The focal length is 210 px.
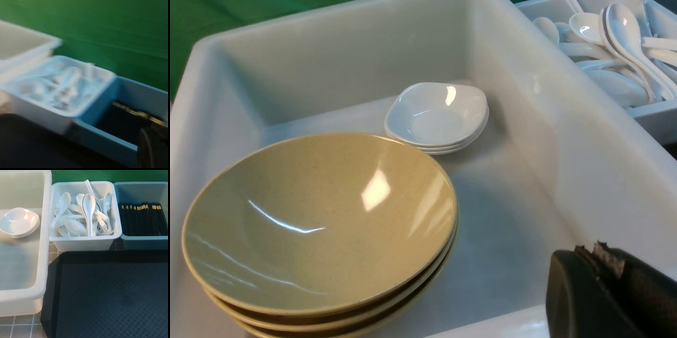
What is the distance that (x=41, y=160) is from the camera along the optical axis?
1.439ft

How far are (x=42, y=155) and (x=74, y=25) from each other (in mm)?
436

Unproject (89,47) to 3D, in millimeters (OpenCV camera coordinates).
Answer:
(17, -120, 707)

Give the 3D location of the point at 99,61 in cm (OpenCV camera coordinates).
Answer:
(5.1, -7.5, 70.5)

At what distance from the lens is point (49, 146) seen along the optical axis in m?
0.47

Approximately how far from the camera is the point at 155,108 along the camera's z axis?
2.106ft

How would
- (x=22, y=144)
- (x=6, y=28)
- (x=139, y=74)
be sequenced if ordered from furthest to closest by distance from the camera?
(x=6, y=28), (x=139, y=74), (x=22, y=144)

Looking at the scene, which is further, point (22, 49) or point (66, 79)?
point (22, 49)

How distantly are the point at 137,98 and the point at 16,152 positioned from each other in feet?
1.28

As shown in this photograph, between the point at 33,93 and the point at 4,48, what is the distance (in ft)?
1.20

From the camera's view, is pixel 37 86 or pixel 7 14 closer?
pixel 37 86

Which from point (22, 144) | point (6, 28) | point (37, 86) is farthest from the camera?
point (6, 28)

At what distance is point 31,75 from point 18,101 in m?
0.13

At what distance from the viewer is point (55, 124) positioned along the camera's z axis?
48.7 centimetres

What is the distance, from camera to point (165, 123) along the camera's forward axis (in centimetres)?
61.7

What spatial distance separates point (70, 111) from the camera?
491mm

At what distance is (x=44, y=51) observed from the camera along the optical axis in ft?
2.14

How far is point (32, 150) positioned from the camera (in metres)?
0.46

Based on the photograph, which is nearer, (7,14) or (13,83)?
(13,83)

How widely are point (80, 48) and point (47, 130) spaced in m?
0.33

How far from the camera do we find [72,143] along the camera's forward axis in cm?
48.3

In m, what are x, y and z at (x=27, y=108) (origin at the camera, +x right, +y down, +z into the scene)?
(-0.132, 0.057, 0.486)

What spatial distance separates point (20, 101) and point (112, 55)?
33.6cm
